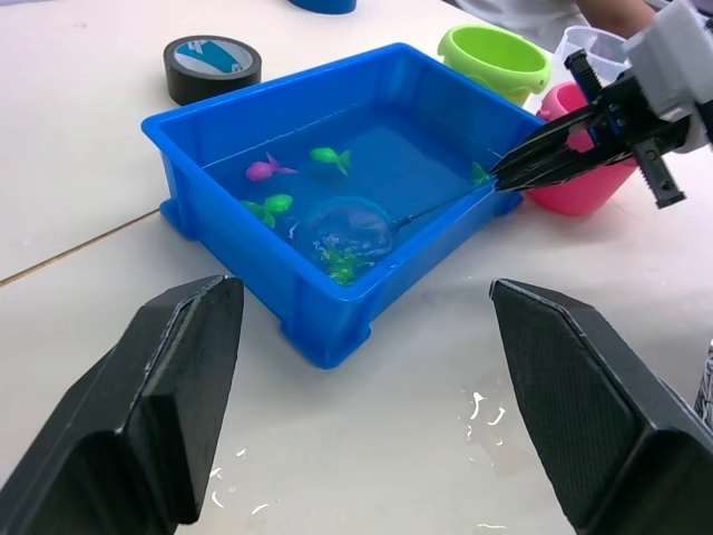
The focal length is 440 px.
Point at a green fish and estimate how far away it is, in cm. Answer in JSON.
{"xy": [320, 155], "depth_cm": 35.6}
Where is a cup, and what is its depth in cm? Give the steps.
Position in the image: (494, 56)
Edges: (448, 31), (545, 85)
Size in pixels = √((545 − 448)² + (85 − 31)²) = 111 px
Real size ≈ 10.5 cm
Depth = focal length × real size ÷ size in pixels = 440 × 10.5 ÷ 111 = 41.6 cm
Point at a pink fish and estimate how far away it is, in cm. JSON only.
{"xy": [259, 172], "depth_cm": 32.4}
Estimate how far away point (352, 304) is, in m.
0.207
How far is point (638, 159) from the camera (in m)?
0.235
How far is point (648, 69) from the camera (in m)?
0.220
